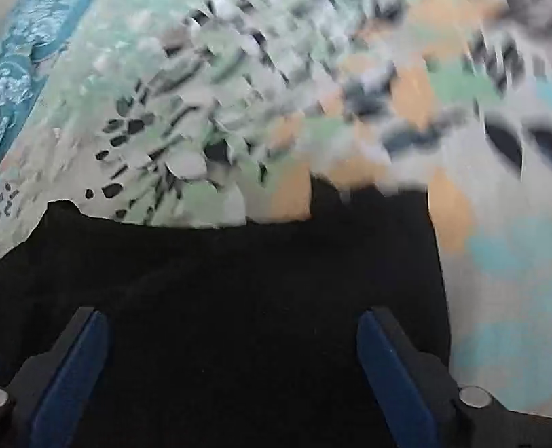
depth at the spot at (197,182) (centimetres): 32.2
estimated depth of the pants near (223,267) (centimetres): 24.4
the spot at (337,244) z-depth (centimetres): 21.2
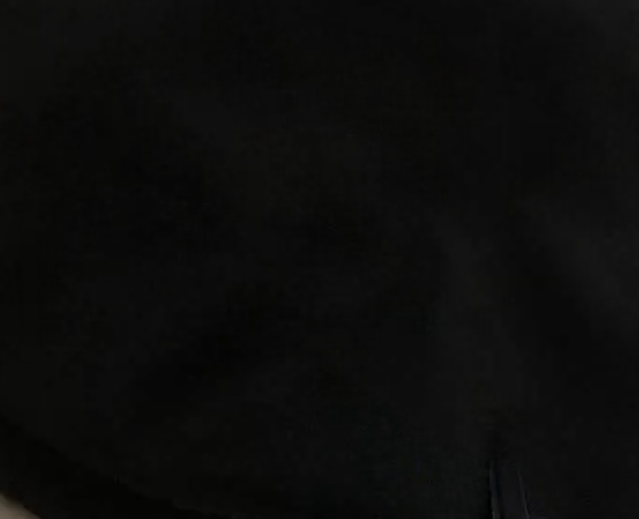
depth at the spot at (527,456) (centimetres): 12.9
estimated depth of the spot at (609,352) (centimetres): 14.2
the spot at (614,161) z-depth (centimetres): 16.0
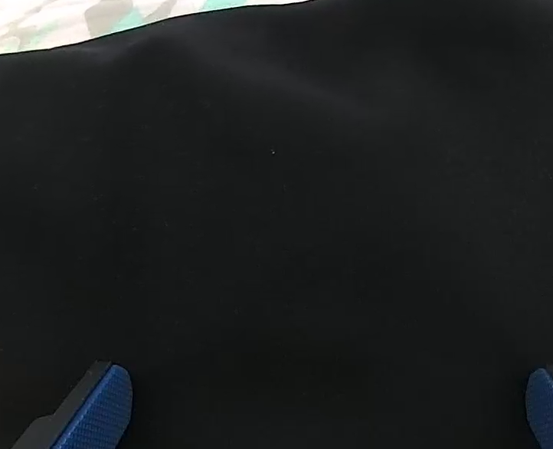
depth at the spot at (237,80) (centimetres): 14.3
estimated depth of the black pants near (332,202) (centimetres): 12.2
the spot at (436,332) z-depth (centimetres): 10.2
